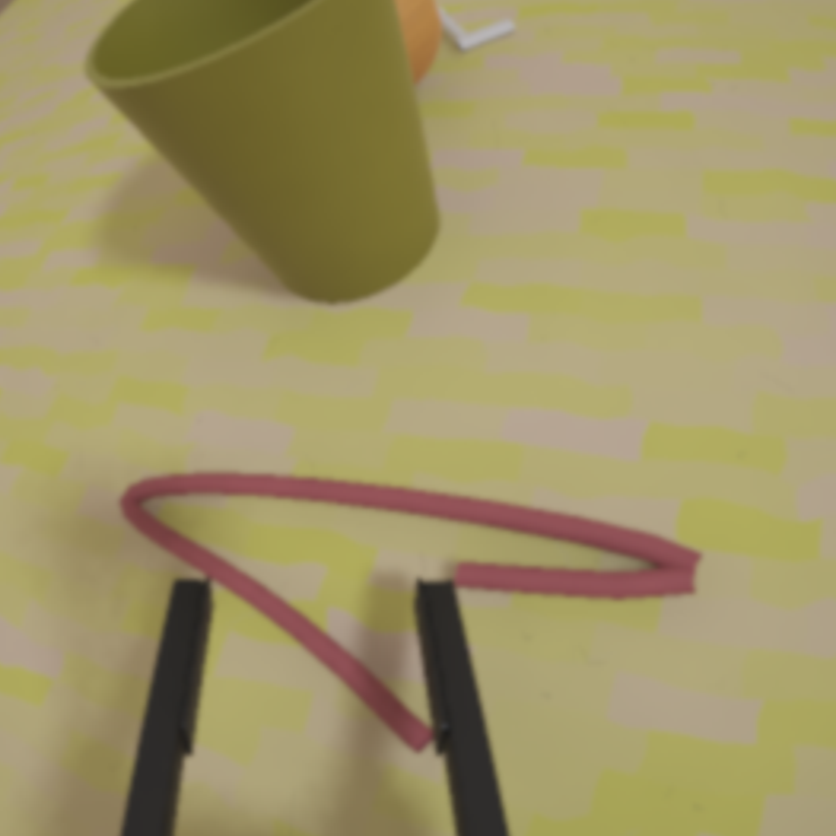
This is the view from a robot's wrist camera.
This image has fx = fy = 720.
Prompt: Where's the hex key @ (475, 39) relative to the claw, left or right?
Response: Right

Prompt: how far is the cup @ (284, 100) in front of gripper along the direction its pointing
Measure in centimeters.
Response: 5.8cm

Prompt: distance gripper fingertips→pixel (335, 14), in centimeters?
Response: 13.2cm

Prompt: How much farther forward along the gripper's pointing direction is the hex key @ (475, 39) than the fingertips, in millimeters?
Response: 211mm

